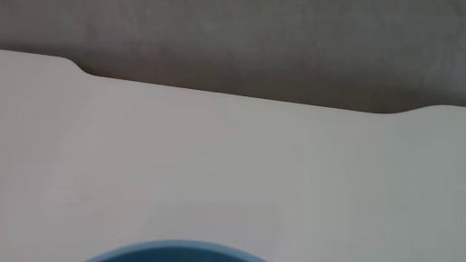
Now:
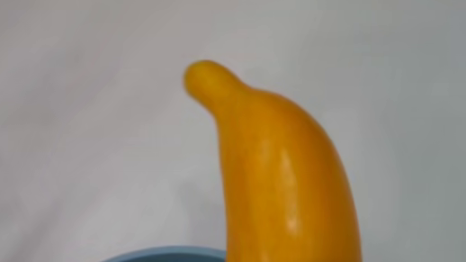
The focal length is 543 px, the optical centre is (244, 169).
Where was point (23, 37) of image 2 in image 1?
out of view
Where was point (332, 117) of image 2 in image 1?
[101, 222]
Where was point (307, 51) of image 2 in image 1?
[88, 172]
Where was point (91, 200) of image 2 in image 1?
out of view
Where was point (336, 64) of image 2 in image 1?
[111, 182]
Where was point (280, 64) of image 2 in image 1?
[64, 182]
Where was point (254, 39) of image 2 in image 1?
[45, 162]
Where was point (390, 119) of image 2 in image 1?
[146, 223]
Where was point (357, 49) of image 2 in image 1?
[128, 171]
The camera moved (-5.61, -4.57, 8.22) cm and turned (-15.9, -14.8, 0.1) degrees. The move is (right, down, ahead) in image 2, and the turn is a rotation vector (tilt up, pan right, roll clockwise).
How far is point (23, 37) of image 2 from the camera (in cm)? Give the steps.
In image 1: out of view, so can't triangulate
Depth ≈ 50.7 cm
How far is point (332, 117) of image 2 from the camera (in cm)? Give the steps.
In image 1: (101, 222)
Lens distortion: small
Corrected for the turn = (101, 222) rotated by (15.9, 14.8, -0.1) degrees = (244, 70)
Parallax in x = 244 - 332 = -88 px
Pixels from centre = 244 - 244 = 0 px
Depth = (focal length · move right - pixels from centre · move ahead) / parallax = (543 · (-5.61) - 0 · 8.22) / (-88) = (-3046.23 - 0) / (-88) = -3046.23 / (-88) = 34.6 cm
